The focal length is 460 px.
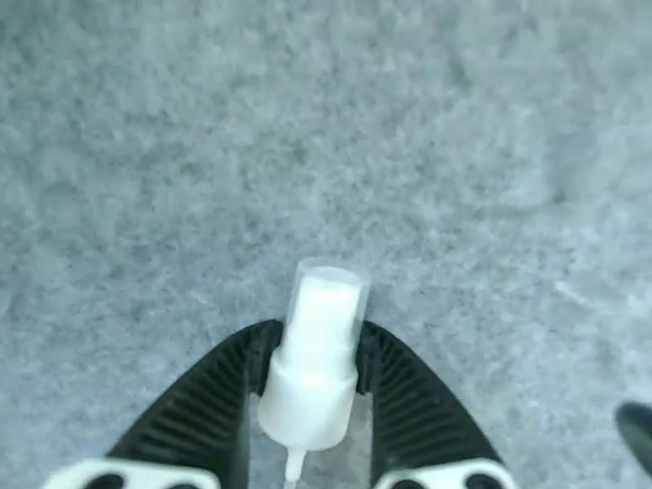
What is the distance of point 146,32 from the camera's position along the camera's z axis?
0.335 feet

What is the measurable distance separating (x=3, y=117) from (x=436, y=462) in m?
0.124

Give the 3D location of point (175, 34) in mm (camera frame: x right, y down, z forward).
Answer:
(-36, -47, 102)

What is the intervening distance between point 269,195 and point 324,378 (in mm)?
45

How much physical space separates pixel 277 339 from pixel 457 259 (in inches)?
1.91

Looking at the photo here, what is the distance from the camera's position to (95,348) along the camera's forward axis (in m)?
0.126

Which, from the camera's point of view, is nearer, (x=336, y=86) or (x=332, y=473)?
(x=336, y=86)

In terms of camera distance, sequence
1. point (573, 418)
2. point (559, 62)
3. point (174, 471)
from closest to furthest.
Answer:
point (174, 471), point (559, 62), point (573, 418)

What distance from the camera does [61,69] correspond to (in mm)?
106

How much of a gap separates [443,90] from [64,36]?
86 mm

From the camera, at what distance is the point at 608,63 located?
94 millimetres

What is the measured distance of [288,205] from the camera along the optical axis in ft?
0.359

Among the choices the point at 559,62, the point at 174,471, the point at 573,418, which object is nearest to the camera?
the point at 174,471

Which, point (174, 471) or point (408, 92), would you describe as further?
point (408, 92)

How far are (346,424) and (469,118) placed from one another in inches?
3.00

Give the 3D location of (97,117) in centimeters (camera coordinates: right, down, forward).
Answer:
(-5.6, -3.0, 10.9)

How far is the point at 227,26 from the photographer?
10.0cm

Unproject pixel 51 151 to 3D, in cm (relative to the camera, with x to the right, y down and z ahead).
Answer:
(-6.9, -2.3, 11.2)

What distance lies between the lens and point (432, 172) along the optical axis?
10.4 cm

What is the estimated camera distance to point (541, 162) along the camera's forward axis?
101mm

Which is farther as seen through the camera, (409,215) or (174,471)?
(409,215)

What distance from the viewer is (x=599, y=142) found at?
99mm

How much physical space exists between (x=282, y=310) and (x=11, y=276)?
7.4 cm
